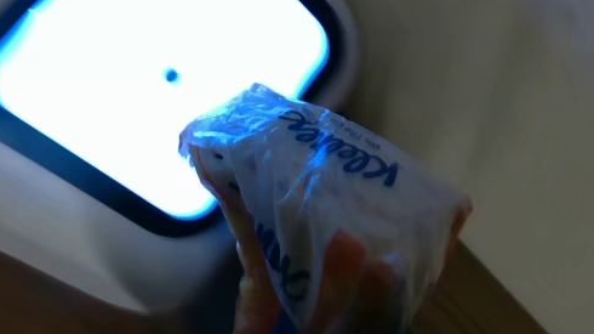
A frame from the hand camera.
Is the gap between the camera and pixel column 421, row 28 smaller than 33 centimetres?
Yes.
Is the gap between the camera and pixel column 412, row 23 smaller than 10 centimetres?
No.
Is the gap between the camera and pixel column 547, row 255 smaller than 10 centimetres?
No.
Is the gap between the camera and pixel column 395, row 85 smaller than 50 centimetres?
Yes.
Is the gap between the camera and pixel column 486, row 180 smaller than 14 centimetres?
No.
